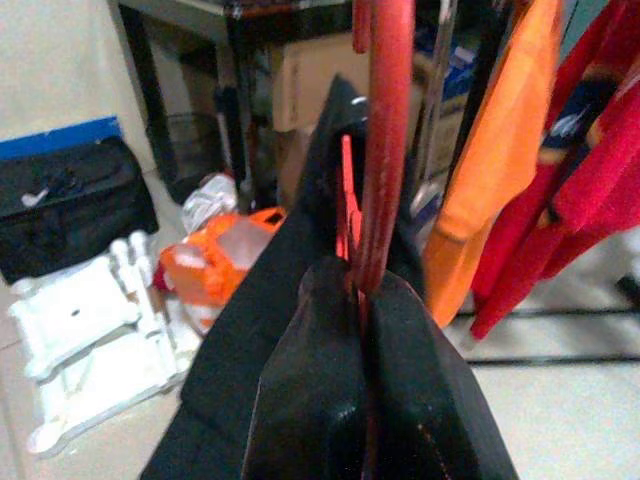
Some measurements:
closest between the black bag at (70, 205) and the surface at (225, 173): The black bag at (70, 205).
closest between the surface at (110, 337) and the surface at (567, 199): The surface at (567, 199).
closest between the surface at (563, 204) and the surface at (58, 266): The surface at (563, 204).
closest between the surface at (277, 189) and the surface at (279, 78): The surface at (279, 78).
the black bag at (70, 205) distance from the surface at (58, 266): 0.16 metres.
